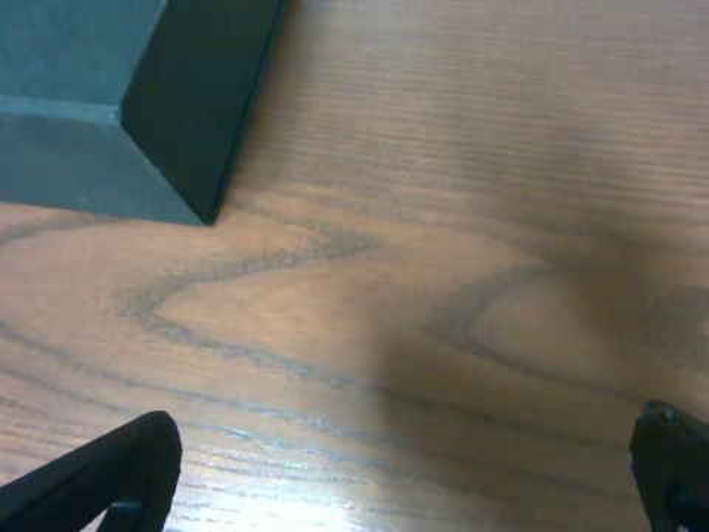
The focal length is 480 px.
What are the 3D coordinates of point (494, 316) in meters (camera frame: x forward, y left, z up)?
(0.201, -0.060, -0.022)

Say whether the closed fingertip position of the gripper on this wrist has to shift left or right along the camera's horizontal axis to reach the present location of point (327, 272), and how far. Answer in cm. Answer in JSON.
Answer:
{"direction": "left", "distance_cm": 2.0}

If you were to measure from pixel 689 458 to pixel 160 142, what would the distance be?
0.187m

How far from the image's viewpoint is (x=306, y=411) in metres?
0.196

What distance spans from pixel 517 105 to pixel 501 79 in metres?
0.019

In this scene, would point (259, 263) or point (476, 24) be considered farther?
point (476, 24)

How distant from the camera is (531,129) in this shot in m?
0.235

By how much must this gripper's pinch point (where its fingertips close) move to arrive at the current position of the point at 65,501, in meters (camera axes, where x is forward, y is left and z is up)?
(-0.024, 0.049, 0.001)

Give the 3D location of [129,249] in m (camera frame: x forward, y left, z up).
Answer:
(0.233, 0.105, 0.008)

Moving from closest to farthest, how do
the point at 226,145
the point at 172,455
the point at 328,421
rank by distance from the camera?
the point at 172,455 → the point at 328,421 → the point at 226,145

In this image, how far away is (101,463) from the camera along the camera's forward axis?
0.077 m

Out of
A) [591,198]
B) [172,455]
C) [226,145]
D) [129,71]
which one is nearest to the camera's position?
[172,455]

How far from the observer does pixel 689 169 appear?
217 millimetres

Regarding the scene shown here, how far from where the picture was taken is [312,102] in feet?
0.837

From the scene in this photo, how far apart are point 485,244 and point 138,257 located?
0.160 metres

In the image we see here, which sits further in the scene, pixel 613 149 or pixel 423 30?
pixel 423 30

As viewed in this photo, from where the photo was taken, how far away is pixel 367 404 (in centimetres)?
19.4

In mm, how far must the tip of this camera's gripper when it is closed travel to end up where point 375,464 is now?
100

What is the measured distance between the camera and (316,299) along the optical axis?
0.214 meters

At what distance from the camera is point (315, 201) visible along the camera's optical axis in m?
0.232

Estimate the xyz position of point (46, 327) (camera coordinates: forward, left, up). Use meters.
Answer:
(0.223, 0.135, -0.027)

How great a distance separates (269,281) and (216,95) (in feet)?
0.287

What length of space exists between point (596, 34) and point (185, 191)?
232mm

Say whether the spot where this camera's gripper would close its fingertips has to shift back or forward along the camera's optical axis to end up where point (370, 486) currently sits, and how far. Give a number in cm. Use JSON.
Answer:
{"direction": "forward", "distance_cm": 8.8}

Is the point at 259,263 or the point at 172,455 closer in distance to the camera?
the point at 172,455

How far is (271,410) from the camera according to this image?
0.198 meters

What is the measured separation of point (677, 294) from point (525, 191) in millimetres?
81
